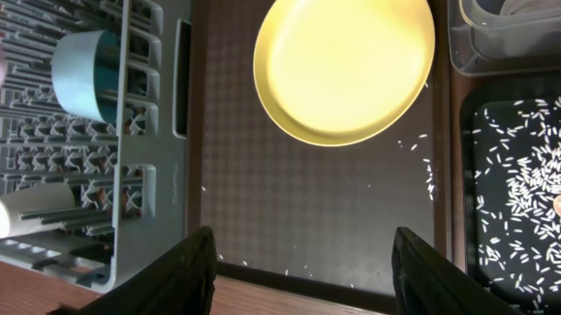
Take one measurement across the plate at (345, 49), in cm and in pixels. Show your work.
Physical size ≈ 18.5 cm
Opposite edges: (254, 56), (432, 56)
Apparent size = 432 - 254 = 178 px
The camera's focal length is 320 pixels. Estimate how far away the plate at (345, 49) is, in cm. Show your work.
Distance = focal length · physical size / apparent size = 320 · 18.5 / 178 = 33.3 cm
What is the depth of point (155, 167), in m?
0.36
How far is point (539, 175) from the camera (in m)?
0.24
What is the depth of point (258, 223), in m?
0.36
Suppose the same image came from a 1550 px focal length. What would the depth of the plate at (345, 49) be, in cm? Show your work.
Distance = focal length · physical size / apparent size = 1550 · 18.5 / 178 = 161.1 cm
